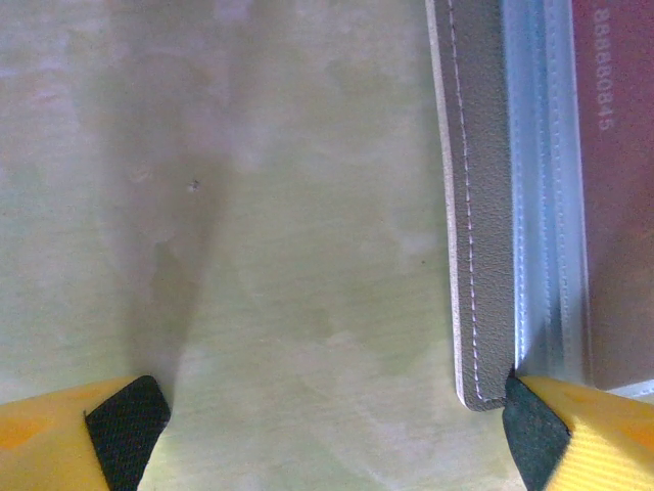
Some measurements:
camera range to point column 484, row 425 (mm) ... 97
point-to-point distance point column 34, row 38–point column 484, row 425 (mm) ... 128
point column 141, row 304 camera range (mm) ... 88
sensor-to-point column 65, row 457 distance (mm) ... 67
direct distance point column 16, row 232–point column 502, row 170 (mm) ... 101
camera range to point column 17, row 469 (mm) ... 57
